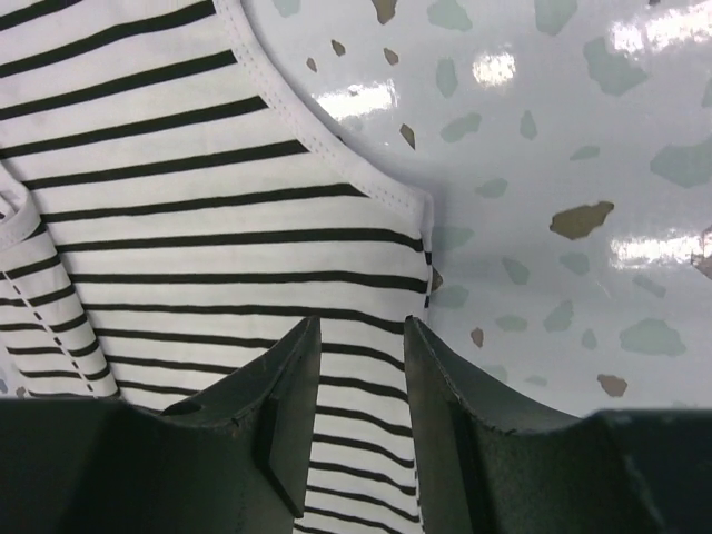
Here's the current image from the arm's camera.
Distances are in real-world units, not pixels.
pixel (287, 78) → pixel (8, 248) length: 192 mm
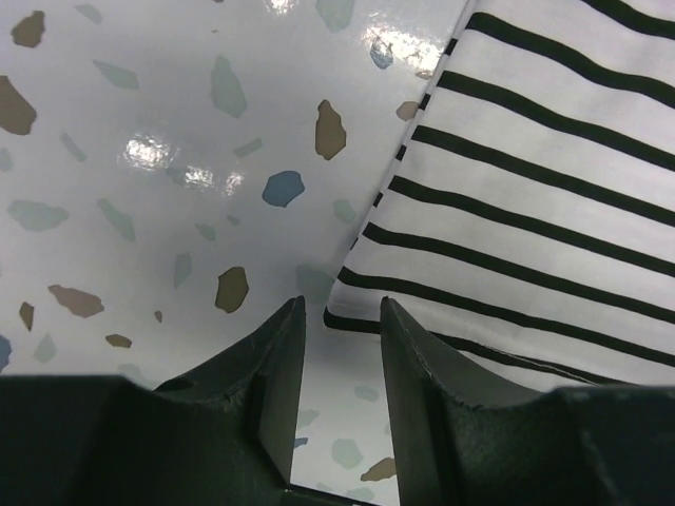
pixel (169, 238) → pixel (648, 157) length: 180 mm
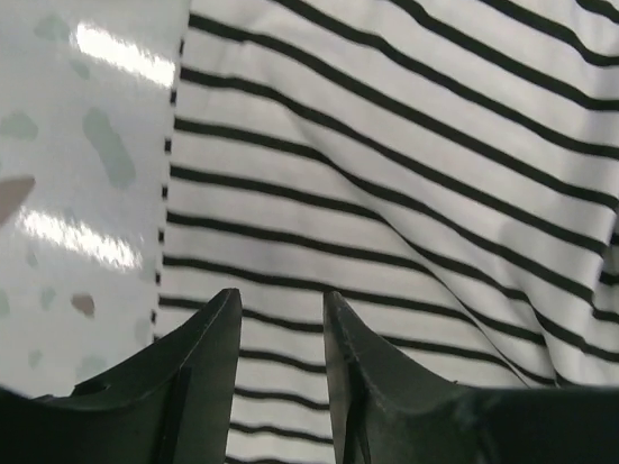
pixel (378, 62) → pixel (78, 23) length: 114 mm
